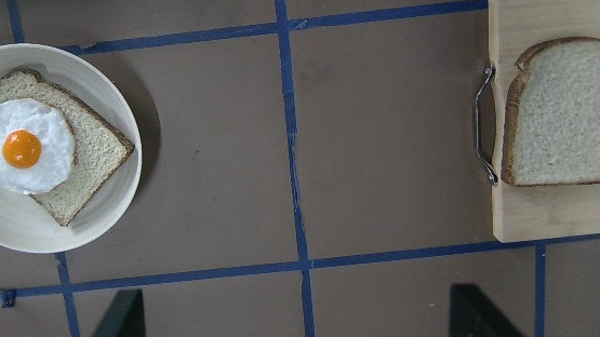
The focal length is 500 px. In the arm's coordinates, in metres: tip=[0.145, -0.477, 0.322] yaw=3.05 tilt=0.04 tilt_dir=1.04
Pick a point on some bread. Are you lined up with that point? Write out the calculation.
Bread: at (552, 99)
Going straight down, the gripper lands at: (275, 133)
Offset right in the picture ~ 0.250 m
Offset up in the picture ~ 0.031 m
Picture right, in the arm's axes = (cos(yaw), sin(yaw)) = (cos(3.05), sin(3.05)) = (-0.996, 0.091)
Picture up, in the arm's axes = (-sin(yaw), cos(yaw)) = (-0.091, -0.996)
Move = offset right * picture right + offset up * picture up = 0.250 * (-0.996, 0.091) + 0.031 * (-0.091, -0.996) = (-0.252, -0.008) m
New position = tip + move = (0.145, -0.477) + (-0.252, -0.008) = (-0.107, -0.485) m
Distance to move = sqrt((-0.252)**2 + (-0.008)**2) = 0.252 m
Lined up (within 0.02 m)? 0.252 >= 0.02, so no
